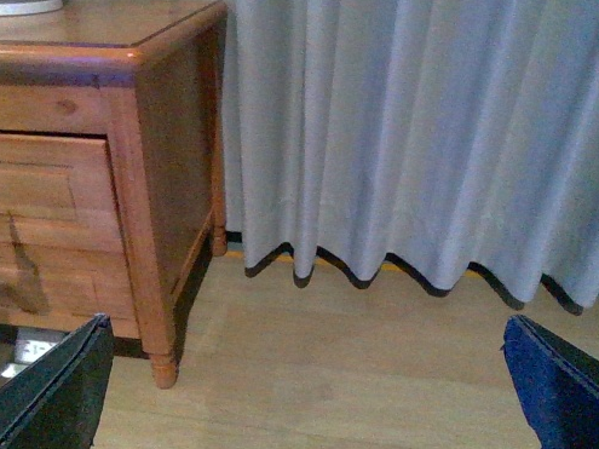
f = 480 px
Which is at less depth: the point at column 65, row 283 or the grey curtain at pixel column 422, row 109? The point at column 65, row 283.
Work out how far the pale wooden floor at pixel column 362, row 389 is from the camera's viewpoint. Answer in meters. 0.754 meters.
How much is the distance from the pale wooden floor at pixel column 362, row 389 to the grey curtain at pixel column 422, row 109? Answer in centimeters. 45.7 centimeters.
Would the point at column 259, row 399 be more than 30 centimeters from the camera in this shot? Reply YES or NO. YES.
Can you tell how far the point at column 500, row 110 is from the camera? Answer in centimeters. 74.9 centimeters.
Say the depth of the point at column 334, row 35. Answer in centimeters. 74.7 centimeters.
